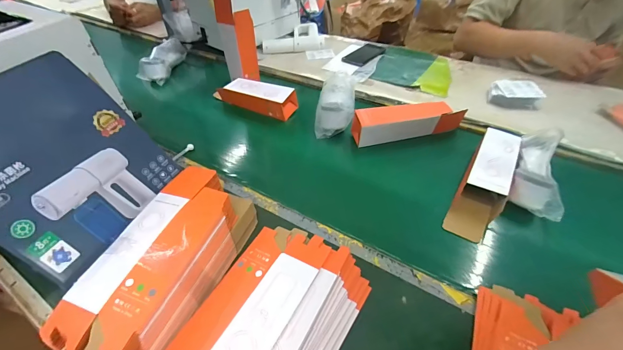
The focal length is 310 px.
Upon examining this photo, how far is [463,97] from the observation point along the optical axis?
33.15 inches

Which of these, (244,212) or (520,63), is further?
(520,63)

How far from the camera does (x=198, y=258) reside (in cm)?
41.6

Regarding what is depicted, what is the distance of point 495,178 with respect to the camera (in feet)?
1.750

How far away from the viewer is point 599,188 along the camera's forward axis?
2.138ft

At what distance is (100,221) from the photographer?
0.447m

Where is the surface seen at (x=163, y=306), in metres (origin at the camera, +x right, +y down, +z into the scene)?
(-0.174, 0.155, 0.371)

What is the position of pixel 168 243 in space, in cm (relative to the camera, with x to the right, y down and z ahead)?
(-18.7, 8.9, 41.1)

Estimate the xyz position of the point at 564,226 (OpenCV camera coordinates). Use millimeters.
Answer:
(588, 119, 731)

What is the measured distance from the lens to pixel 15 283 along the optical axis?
0.491m

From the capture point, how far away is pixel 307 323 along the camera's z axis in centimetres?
38.1

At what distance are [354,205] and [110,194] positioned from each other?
41.8 centimetres

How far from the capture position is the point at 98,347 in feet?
1.111

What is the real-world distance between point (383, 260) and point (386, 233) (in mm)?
107

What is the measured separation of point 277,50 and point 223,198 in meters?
0.732

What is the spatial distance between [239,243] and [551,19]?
1056 millimetres

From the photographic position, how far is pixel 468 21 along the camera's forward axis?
3.172 feet

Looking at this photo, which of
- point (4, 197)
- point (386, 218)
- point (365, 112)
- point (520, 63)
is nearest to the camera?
point (4, 197)

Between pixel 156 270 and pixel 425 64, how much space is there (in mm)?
898

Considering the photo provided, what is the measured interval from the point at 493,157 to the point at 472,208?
100mm

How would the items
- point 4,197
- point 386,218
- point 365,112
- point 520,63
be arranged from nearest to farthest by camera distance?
1. point 4,197
2. point 386,218
3. point 365,112
4. point 520,63

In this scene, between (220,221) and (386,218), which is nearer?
(220,221)

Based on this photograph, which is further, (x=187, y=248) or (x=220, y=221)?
(x=220, y=221)
